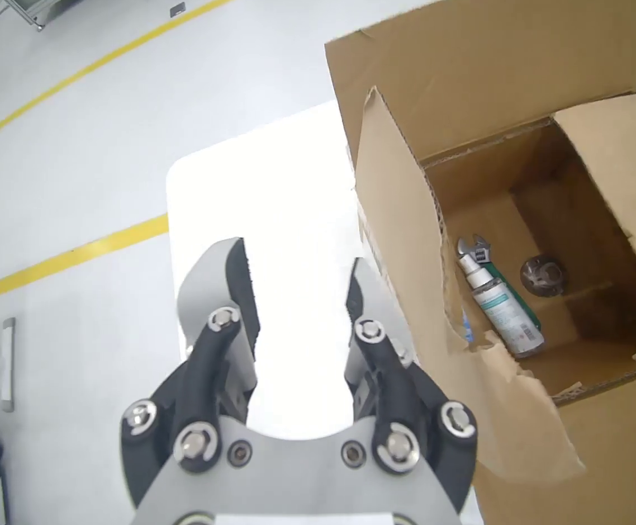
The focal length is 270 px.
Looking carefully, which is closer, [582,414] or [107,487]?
[582,414]

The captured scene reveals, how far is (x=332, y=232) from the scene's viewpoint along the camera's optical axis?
0.437 metres

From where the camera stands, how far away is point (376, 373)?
3.14 inches

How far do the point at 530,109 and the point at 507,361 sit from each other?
25.2cm

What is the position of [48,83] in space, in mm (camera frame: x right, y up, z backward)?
(-2003, 1343, -1692)

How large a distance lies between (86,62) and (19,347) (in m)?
1.949

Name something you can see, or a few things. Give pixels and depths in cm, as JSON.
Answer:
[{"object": "wrench", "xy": [480, 248], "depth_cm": 38.8}]

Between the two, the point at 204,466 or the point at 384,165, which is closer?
the point at 204,466

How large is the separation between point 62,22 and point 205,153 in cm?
304.9

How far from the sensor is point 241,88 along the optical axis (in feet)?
4.559

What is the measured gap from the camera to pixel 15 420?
3.523 feet

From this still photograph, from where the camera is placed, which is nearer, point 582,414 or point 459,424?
point 459,424

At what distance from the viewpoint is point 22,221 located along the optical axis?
1.383 m

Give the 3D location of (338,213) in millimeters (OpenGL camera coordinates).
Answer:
(34, 80, -444)

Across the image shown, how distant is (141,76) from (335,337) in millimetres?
2054

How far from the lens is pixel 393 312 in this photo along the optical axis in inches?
4.26

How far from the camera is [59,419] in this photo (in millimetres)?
1056

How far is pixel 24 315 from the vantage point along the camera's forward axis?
4.008ft
